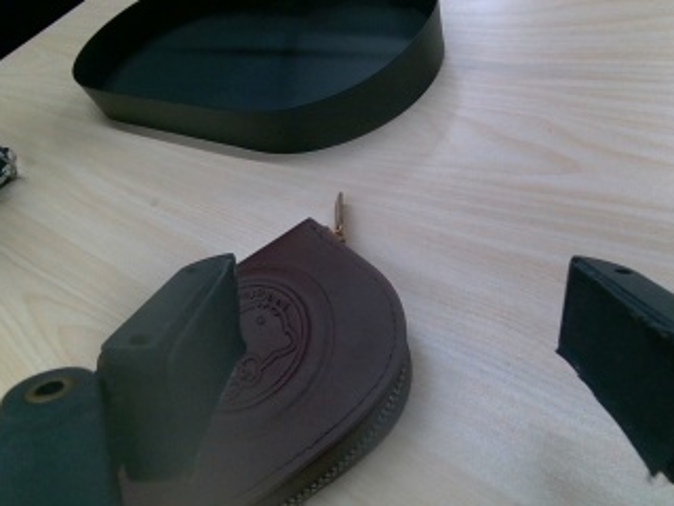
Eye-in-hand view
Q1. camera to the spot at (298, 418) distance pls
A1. About 0.14 m

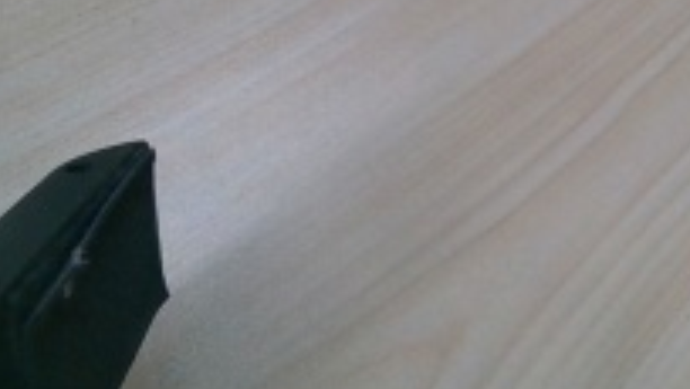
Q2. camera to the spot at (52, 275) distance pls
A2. About 0.07 m

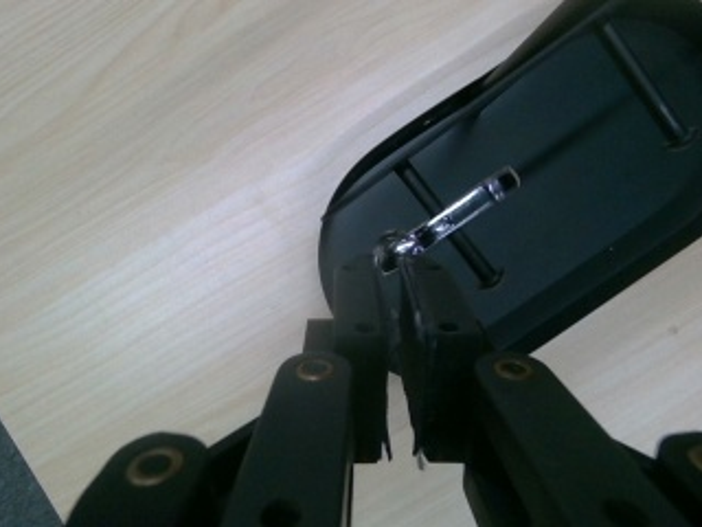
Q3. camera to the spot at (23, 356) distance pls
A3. About 0.31 m

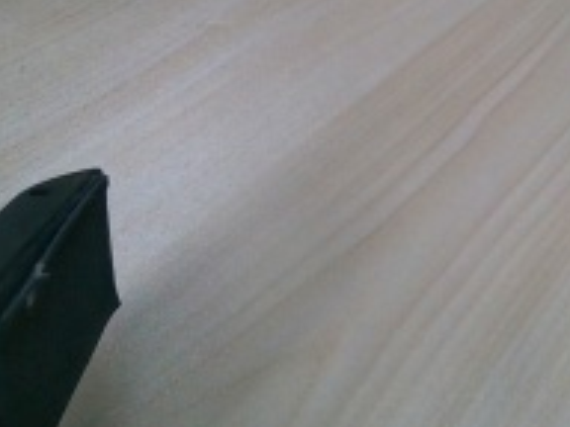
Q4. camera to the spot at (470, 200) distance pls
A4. About 0.17 m

